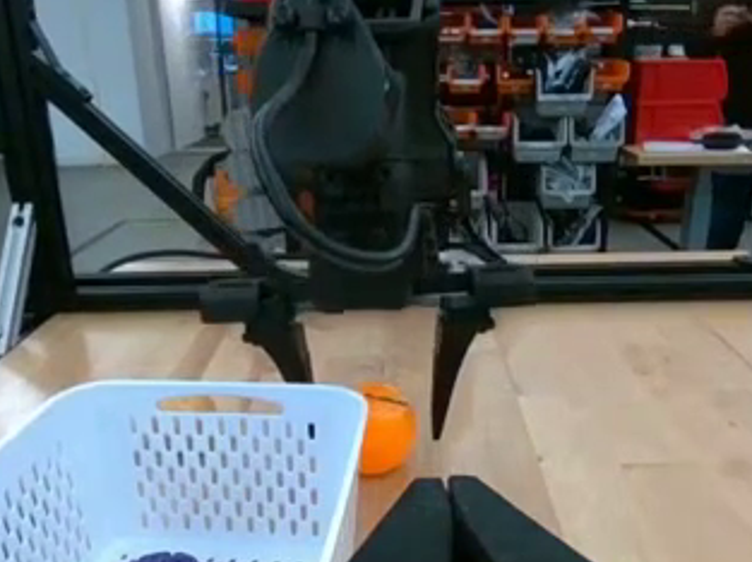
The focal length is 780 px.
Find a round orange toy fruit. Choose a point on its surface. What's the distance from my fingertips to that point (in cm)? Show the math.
Where the fingertips would meet: at (439, 506), depth ~ 10.9 cm
Round orange toy fruit: at (392, 416), depth ~ 43.5 cm
Forward = object depth - fingertip depth = 43.5 - 10.9 = 32.6 cm
Right of the fingertips ~ 0.5 cm
Down from the fingertips ~ 0.5 cm
Straight-line distance = sqrt(forward**2 + right**2 + down**2) = sqrt(32.6**2 + 0.5**2 + 0.5**2) = 32.6 cm
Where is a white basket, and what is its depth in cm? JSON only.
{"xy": [118, 481], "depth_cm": 38.2}
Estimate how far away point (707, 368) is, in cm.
57.6
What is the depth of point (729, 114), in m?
2.58
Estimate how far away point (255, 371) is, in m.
0.60
